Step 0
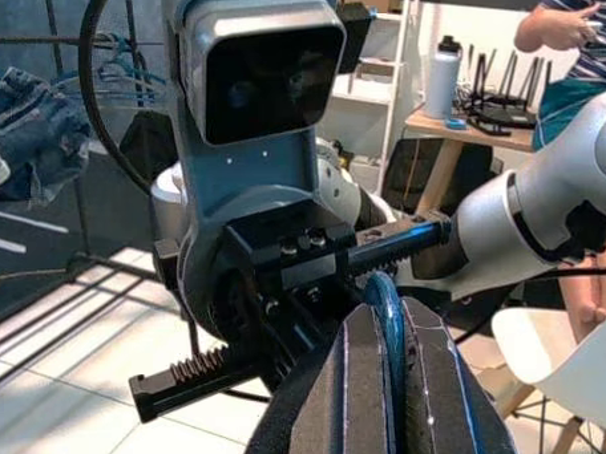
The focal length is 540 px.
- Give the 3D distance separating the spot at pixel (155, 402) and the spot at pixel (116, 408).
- 122.9 centimeters.
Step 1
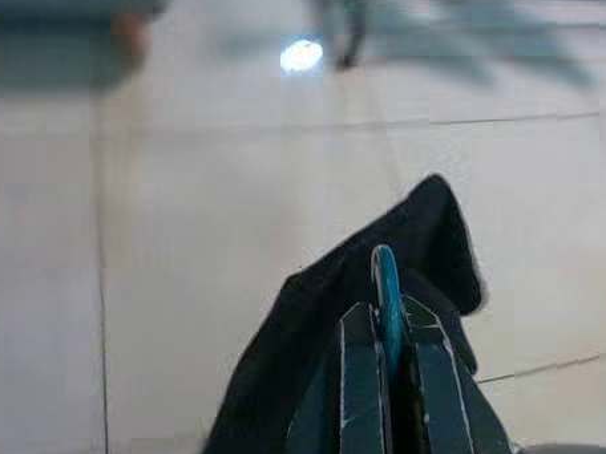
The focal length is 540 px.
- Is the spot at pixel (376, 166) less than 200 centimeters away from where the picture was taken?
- Yes.
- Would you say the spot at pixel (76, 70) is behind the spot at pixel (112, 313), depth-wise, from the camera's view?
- Yes.
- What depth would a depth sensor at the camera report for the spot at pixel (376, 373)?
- 7.7 centimeters.
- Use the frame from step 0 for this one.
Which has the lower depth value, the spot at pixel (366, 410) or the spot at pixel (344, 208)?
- The spot at pixel (366, 410).
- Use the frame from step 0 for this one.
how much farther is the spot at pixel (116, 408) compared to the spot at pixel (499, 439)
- 122.4 centimeters.
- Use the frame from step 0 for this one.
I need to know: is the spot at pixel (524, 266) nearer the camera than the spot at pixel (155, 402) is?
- No.
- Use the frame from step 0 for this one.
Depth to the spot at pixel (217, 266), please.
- 20.2 centimeters.
